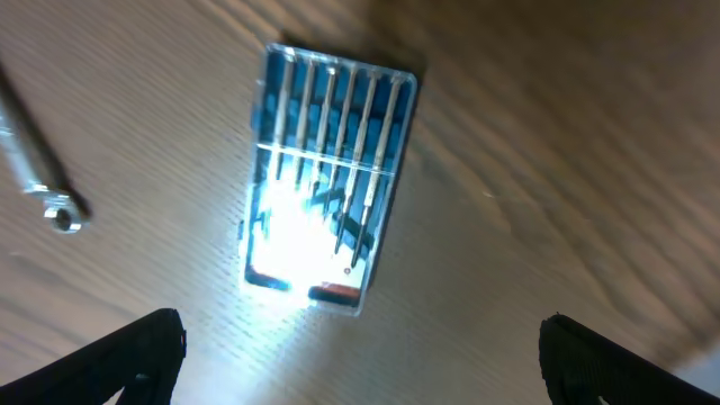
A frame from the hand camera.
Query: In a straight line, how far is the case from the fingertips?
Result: The Euclidean distance from the gripper fingertips to the case is 104 millimetres.
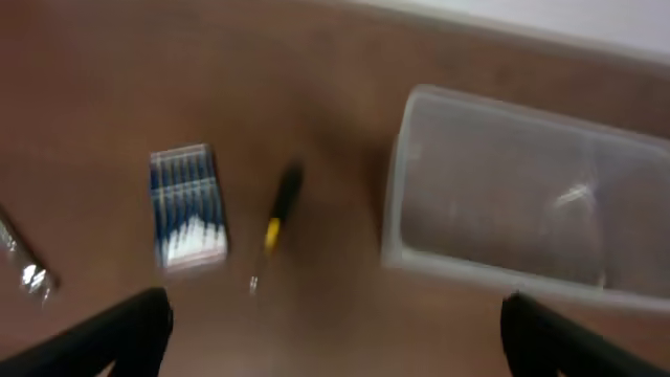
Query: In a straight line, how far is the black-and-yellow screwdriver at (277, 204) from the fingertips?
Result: The Euclidean distance from the gripper fingertips to the black-and-yellow screwdriver at (277, 204) is 312 millimetres.
